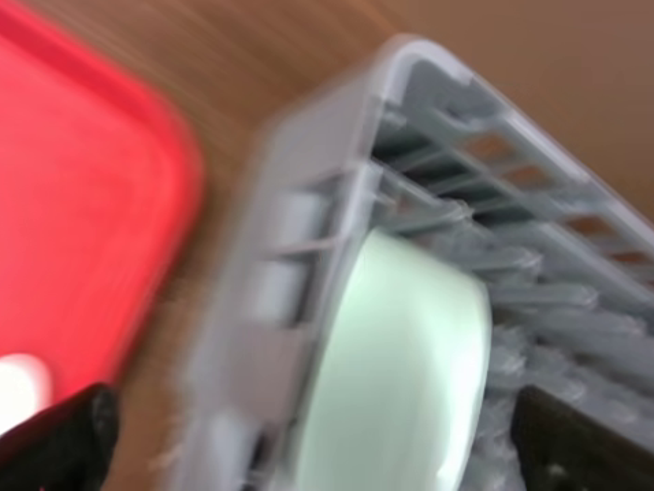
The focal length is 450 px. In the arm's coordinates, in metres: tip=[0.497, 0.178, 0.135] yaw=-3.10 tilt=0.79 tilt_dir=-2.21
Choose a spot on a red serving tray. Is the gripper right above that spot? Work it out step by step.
Red serving tray: pixel (18, 178)
Where the gripper would land: (160, 355)
Offset right in the picture ≈ -0.063 m
Offset up in the picture ≈ 0.074 m
Picture right, in the arm's axes = (cos(yaw), sin(yaw)) = (cos(-3.10), sin(-3.10)) = (-0.999, -0.042)
Picture up, in the arm's axes = (-sin(yaw), cos(yaw)) = (0.042, -0.999)
Move = offset right × picture right + offset up × picture up = -0.063 × (-0.999, -0.042) + 0.074 × (0.042, -0.999) = (0.066, -0.071) m
Target = tip + move = (0.497, 0.178) + (0.066, -0.071) = (0.563, 0.107) m
Length of the move = √(0.066² + (-0.071)²) = 0.097 m
Lined up (within 0.02 m)? 0.097 ≥ 0.02, so no
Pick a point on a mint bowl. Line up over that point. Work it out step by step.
Mint bowl: pixel (408, 361)
Where the gripper would land: (160, 355)
Offset right in the picture ≈ 0.047 m
Offset up in the picture ≈ 0.005 m
Picture right, in the arm's axes = (cos(yaw), sin(yaw)) = (cos(-3.10), sin(-3.10)) = (-0.999, -0.042)
Picture up, in the arm's axes = (-sin(yaw), cos(yaw)) = (0.042, -0.999)
Move = offset right × picture right + offset up × picture up = 0.047 × (-0.999, -0.042) + 0.005 × (0.042, -0.999) = (-0.047, -0.007) m
Target = tip + move = (0.497, 0.178) + (-0.047, -0.007) = (0.450, 0.171) m
Length of the move = √((-0.047)² + (-0.007)²) = 0.048 m
Lined up to begin with (within 0.02 m)? 0.048 ≥ 0.02, so no
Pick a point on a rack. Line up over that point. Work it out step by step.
Rack: pixel (279, 272)
Where the gripper would land: (160, 355)
Offset right in the picture ≈ 0.028 m
Offset up in the picture ≈ 0.036 m
Picture right, in the arm's axes = (cos(yaw), sin(yaw)) = (cos(-3.10), sin(-3.10)) = (-0.999, -0.042)
Picture up, in the arm's axes = (-sin(yaw), cos(yaw)) = (0.042, -0.999)
Move = offset right × picture right + offset up × picture up = 0.028 × (-0.999, -0.042) + 0.036 × (0.042, -0.999) = (-0.026, -0.037) m
Target = tip + move = (0.497, 0.178) + (-0.026, -0.037) = (0.471, 0.141) m
Length of the move = √((-0.026)² + (-0.037)²) = 0.045 m
Lined up to begin with (within 0.02 m)? 0.045 ≥ 0.02, so no
